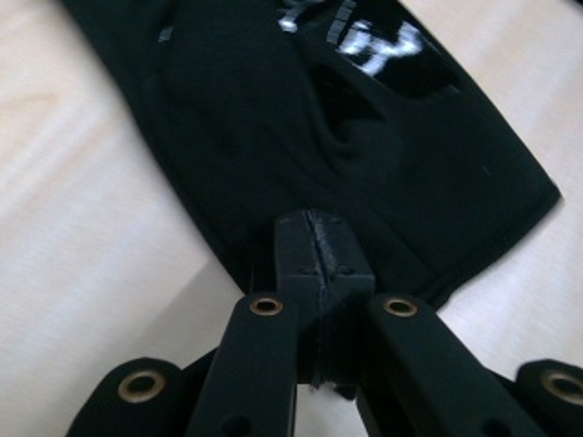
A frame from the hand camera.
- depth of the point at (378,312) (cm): 7
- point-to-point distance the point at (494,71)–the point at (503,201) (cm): 6
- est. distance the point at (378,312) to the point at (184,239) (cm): 5
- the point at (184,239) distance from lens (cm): 10
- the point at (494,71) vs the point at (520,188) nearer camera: point at (520,188)
